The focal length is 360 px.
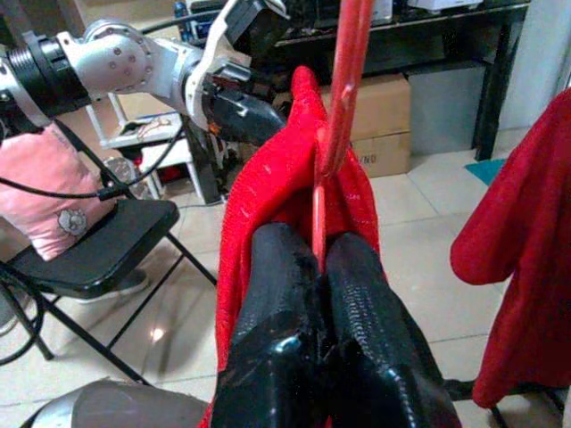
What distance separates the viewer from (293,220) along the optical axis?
0.307 feet

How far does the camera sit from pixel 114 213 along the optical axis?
107.8 centimetres

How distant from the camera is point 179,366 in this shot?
3.382 ft

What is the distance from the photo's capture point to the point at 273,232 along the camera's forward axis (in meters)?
0.08

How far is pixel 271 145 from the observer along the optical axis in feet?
0.34

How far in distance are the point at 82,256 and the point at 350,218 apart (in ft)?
3.33

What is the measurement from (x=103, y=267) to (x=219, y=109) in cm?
76.4

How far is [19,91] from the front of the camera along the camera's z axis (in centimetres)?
28.0

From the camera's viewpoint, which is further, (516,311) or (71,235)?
(71,235)

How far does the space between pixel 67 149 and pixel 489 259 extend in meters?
1.02

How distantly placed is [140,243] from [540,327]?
2.851ft

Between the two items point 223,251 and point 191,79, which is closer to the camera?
point 223,251

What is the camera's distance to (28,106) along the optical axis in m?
0.29

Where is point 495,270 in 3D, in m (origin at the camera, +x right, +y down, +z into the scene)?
(0.323, 0.092, 0.540)

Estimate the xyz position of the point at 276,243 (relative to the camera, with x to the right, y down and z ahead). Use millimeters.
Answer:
(-1, 7, 76)

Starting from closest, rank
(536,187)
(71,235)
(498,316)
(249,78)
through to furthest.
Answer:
(249,78) < (536,187) < (498,316) < (71,235)

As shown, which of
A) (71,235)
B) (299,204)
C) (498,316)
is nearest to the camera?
(299,204)

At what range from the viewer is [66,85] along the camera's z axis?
29.0cm

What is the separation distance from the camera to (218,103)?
268mm

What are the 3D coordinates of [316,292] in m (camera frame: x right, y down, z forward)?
(0.006, 0.015, 0.065)

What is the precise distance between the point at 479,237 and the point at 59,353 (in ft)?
4.24

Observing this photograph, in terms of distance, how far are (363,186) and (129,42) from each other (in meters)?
0.27

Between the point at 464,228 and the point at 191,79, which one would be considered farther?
the point at 464,228
